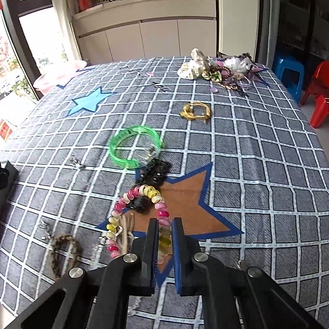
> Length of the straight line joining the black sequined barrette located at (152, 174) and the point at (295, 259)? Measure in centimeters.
My estimate is 21.3 cm.
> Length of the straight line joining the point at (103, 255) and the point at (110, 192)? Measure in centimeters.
My estimate is 8.2 cm.
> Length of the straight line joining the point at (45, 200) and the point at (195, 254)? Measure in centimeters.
My estimate is 24.9 cm.
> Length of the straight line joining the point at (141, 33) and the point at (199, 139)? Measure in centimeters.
My estimate is 132.6 cm.
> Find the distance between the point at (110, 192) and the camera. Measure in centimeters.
It's about 22.1 cm away.
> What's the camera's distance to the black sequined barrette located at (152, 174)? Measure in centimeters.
Approximately 22.6 cm.
